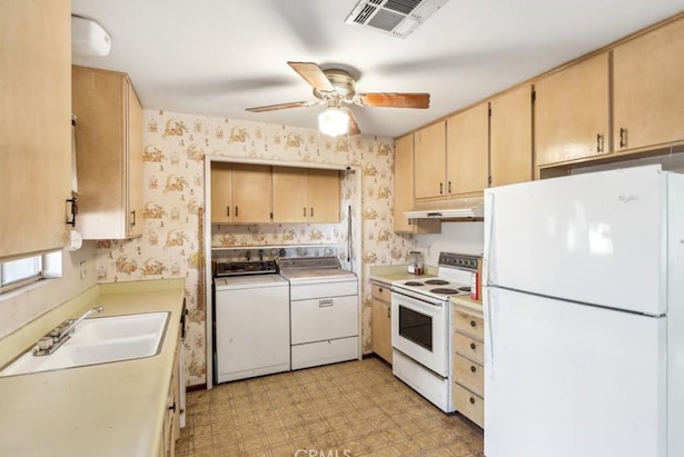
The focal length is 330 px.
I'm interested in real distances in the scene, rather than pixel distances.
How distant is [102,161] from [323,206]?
7.34ft

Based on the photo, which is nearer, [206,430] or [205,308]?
[206,430]

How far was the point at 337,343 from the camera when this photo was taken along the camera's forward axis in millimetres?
3540

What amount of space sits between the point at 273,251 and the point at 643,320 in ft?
10.6

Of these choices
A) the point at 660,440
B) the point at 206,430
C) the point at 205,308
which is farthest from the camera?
the point at 205,308

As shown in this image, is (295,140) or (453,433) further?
(295,140)

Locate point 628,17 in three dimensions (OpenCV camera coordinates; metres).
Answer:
(1.35, -1.00, 1.56)

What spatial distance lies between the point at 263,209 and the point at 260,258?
574mm

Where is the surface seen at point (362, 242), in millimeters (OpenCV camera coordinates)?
(221, 158, 3683)

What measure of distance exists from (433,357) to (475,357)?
1.39 feet

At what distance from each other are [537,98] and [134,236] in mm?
2887

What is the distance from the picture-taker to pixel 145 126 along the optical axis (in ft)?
9.37

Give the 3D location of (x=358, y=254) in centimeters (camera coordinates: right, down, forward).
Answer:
(18, 28, 368)

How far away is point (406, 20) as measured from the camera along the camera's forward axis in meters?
1.56

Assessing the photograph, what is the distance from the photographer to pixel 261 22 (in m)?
1.63

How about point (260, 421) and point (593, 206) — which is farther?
point (260, 421)

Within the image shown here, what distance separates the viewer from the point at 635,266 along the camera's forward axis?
133cm

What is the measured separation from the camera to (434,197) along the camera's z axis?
320 cm

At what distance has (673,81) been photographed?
1.55 m

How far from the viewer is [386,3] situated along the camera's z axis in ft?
4.75

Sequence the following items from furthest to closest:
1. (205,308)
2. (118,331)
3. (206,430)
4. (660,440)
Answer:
(205,308), (206,430), (118,331), (660,440)

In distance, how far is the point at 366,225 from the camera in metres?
3.73

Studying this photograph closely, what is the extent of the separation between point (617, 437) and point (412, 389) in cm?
177
